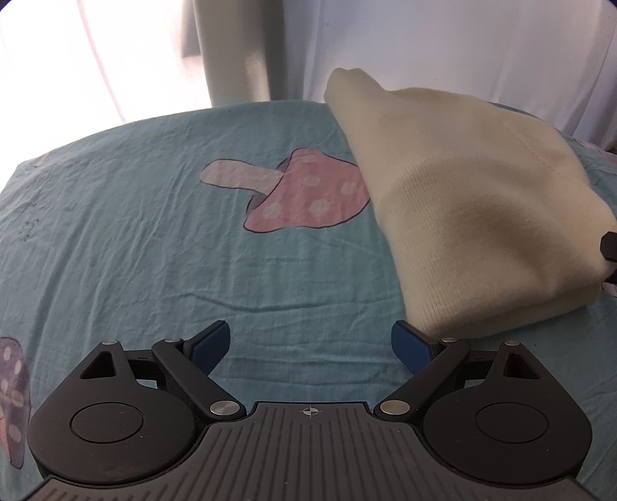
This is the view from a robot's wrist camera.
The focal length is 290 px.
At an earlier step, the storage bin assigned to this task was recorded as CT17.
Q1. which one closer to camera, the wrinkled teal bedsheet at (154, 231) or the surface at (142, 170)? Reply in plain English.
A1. The wrinkled teal bedsheet at (154, 231) is nearer the lens.

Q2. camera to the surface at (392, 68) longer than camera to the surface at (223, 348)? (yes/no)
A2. yes

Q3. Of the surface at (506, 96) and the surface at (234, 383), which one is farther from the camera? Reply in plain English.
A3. It's the surface at (506, 96).

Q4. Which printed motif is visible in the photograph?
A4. Spotted pink mushrooms

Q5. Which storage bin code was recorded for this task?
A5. CT17

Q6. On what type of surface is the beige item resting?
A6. A teal fabric sheet

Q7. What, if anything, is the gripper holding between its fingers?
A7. Nothing

